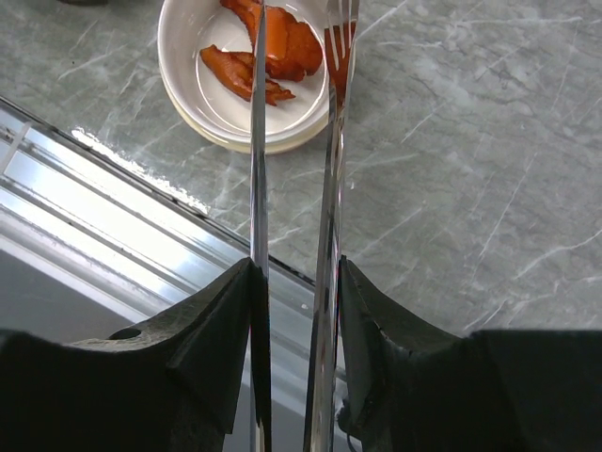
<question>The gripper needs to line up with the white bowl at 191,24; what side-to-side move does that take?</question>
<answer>67mm left</answer>
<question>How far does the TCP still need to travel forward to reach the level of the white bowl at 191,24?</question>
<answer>154mm</answer>
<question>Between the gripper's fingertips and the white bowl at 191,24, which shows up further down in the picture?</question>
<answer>the gripper's fingertips</answer>
